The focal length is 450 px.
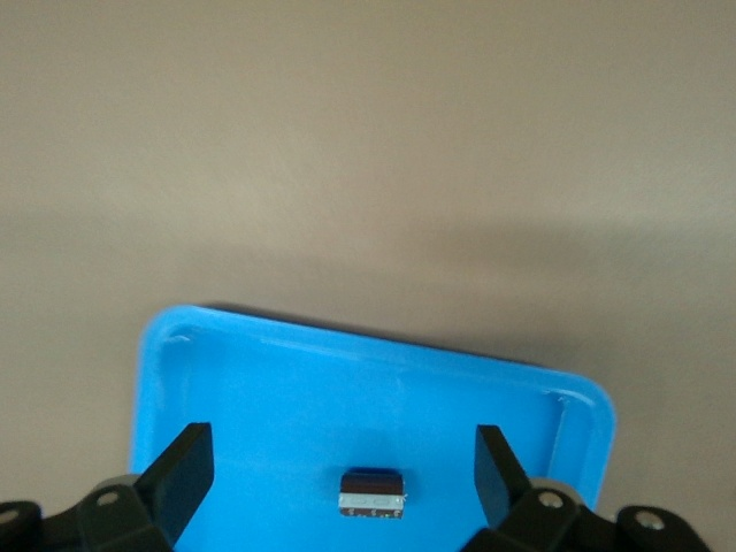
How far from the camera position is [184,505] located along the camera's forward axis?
12.8 cm

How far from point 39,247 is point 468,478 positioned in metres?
0.368

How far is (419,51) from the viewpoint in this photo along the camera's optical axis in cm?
29.7

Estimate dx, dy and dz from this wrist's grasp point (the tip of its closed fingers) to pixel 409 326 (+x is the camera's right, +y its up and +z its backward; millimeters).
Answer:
(38, 30, -159)

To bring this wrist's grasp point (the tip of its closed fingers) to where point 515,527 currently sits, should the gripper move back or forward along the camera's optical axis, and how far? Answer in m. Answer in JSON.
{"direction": "back", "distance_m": 0.072}

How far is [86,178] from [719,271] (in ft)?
1.490

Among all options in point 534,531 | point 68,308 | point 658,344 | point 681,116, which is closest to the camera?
point 534,531

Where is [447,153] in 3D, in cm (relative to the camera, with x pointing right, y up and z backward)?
(5.2, 8.7, -30.5)

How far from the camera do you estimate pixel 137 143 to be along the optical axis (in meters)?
0.316

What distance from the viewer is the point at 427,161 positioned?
307mm

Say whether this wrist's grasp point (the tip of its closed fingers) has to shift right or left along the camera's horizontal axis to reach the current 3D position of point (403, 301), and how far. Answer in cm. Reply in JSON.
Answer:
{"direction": "right", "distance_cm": 3.3}

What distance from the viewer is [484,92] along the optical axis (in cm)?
29.8

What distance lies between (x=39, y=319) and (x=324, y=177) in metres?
0.247

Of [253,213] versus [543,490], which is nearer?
[543,490]

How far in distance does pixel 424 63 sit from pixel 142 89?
19.8 centimetres

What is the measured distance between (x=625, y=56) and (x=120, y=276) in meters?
0.385

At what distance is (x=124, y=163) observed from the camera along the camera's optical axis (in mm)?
319

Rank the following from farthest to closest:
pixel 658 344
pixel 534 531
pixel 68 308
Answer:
pixel 68 308, pixel 658 344, pixel 534 531

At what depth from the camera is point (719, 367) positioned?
1.035 feet

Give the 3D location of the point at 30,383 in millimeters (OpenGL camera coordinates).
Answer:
(-269, -81, -348)

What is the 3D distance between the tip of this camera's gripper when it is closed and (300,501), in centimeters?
21.9

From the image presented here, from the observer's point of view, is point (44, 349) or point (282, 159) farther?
point (44, 349)

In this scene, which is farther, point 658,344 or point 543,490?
point 658,344

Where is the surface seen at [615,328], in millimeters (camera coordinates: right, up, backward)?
(174, -34, -316)

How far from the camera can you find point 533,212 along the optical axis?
30.8 cm

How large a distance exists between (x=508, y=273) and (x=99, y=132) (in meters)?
0.309

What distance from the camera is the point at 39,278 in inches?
13.20
